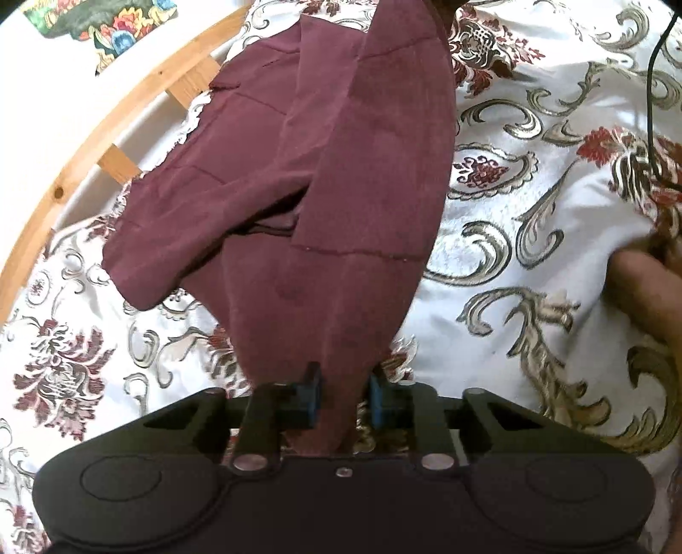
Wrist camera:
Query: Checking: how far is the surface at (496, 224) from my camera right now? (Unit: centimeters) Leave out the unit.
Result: 17.1
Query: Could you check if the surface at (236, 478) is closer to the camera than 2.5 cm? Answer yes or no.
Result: no
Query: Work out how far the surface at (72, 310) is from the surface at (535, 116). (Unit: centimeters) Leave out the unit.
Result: 55.0
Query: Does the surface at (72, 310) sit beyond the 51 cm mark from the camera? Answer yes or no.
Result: no
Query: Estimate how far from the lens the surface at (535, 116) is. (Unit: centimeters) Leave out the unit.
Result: 19.1
